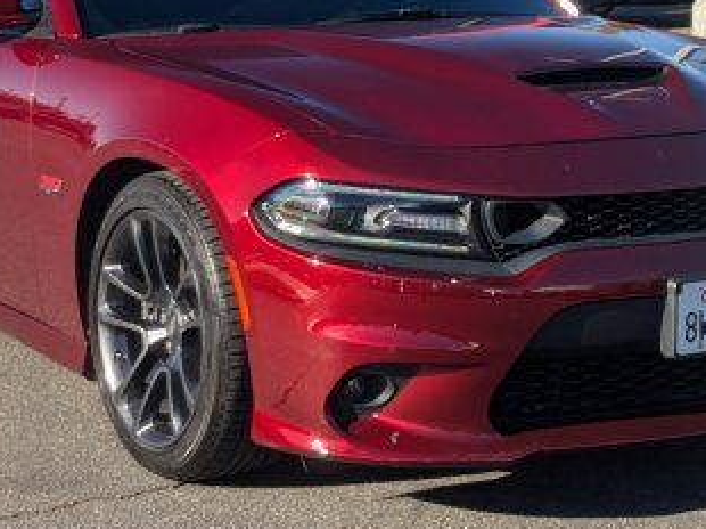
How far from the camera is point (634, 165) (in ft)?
13.5

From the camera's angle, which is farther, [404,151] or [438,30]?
[438,30]

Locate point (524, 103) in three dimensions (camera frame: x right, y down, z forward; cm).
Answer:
(39, -36, 429)

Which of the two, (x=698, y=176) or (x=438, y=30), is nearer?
(x=698, y=176)

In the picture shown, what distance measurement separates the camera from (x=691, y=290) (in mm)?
4083

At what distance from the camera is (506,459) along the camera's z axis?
4101mm

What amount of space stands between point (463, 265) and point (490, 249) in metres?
0.07

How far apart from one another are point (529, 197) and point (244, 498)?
1.02 meters

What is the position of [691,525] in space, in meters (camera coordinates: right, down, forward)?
(0.74, 0.57, 4.26)

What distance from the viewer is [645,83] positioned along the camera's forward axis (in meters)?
4.55

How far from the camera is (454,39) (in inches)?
190

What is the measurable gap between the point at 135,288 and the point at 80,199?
0.29 m

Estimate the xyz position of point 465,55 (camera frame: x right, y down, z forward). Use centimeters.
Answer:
(27, -50, 462)

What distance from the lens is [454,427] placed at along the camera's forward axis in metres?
4.08

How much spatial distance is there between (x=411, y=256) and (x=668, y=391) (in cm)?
68

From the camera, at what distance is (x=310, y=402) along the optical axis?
4.10 metres

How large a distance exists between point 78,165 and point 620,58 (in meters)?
1.37

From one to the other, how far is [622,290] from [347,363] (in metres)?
0.60

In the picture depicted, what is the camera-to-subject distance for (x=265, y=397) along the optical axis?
4.20 metres

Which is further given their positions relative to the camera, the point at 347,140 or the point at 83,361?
the point at 83,361

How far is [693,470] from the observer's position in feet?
15.2
